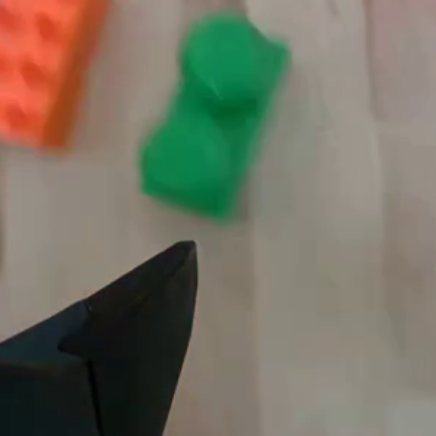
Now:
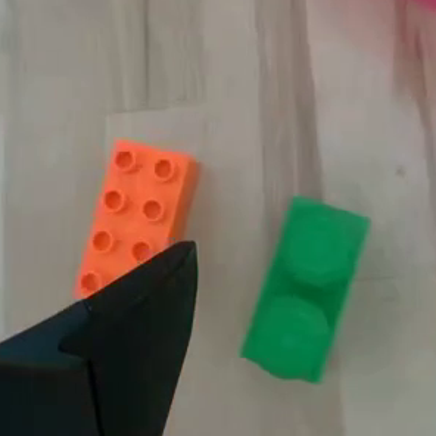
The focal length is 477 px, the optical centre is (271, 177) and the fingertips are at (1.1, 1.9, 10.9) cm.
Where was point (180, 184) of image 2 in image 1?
[81, 3]
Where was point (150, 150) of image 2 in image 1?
out of view
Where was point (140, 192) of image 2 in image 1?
[34, 6]
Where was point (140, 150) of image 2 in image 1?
out of view
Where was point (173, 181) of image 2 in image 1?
out of view
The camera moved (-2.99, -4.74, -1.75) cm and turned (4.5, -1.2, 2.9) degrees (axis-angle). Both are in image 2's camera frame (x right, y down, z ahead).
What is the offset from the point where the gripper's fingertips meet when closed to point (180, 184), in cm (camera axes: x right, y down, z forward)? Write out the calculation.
In image 1: (81, 3)
Lens distortion: small
Corrected for the turn = (81, 3) rotated by (-4.5, 1.2, -2.9) degrees = (90, 55)
Parallax in y = 55 - 184 = -129 px
Pixels from centre = 55 - 177 = -122 px
Depth = (focal length * move down - pixels from centre * move ahead) / parallax = (477 * (-4.74) - (-122) * (-1.75)) / (-129) = (-2260.98 - 213.5) / (-129) = -2474.48 / (-129) = 19.2 cm
Right of the camera = (x - centre x) * depth / focal length = (180 - 271) * 19.2 / 477 = -3.7 cm
Down from the camera = (y - centre y) * depth / focal length = (184 - 177) * 19.2 / 477 = 0.3 cm
From the fingertips = (right, down, depth) - fingertips = (-3.7, 0.3, 19.2) - (1.1, 1.9, 10.9) = (-4.8, -1.6, 8.3) cm
Between the fingers? no
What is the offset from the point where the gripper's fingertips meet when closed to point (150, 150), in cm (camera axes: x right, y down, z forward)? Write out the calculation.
In image 1: out of view, so can't triangulate
Estimated depth: about 18.8 cm
Right of the camera = (x - centre x) * depth / focal length = (150 - 271) * 18.8 / 477 = -4.8 cm
Down from the camera = (y - centre y) * depth / focal length = (150 - 177) * 18.8 / 477 = -1.1 cm
From the fingertips = (right, down, depth) - fingertips = (-4.8, -1.1, 18.8) - (1.1, 1.9, 10.9) = (-5.9, -3.0, 7.9) cm
Between the fingers? no
